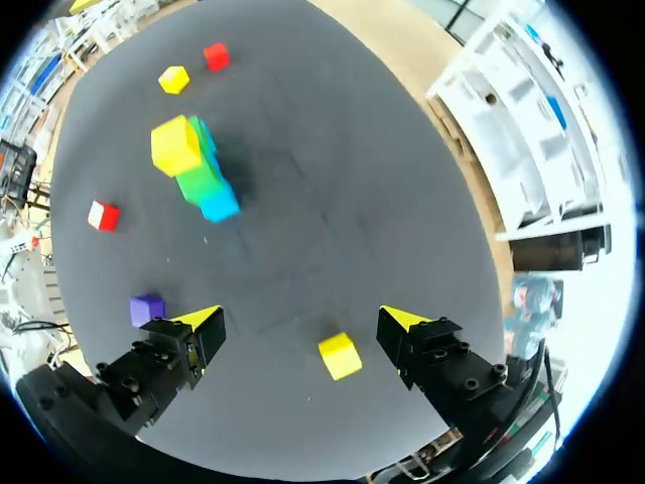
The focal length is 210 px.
the spot at (475, 138) camera range = 89.4 cm
the spot at (351, 294) z distance from camera = 20.4 cm
the spot at (425, 75) depth beyond the spot at (336, 180) = 88.2 cm
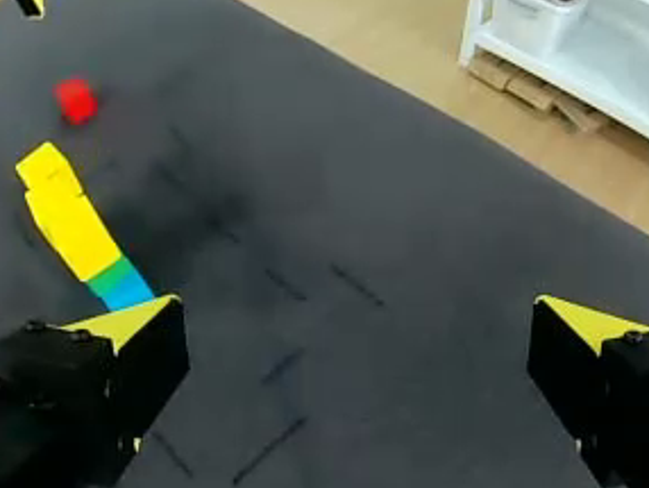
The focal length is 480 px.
the spot at (554, 271) camera range = 31.4 cm
the spot at (130, 107) z distance from camera = 43.1 cm
the spot at (411, 60) depth beyond the spot at (479, 405) = 130.1 cm
